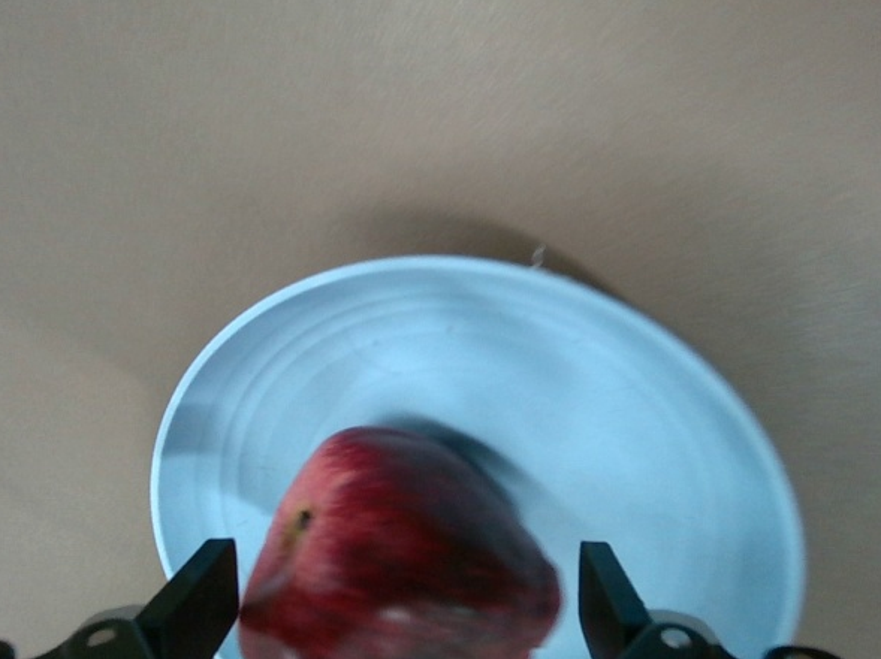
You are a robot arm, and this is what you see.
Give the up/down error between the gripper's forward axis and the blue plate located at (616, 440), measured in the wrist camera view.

36 millimeters up.

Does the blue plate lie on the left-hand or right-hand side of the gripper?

Right.

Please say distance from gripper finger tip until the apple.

31 millimeters.

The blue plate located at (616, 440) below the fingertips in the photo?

No.

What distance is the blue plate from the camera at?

175 millimeters.

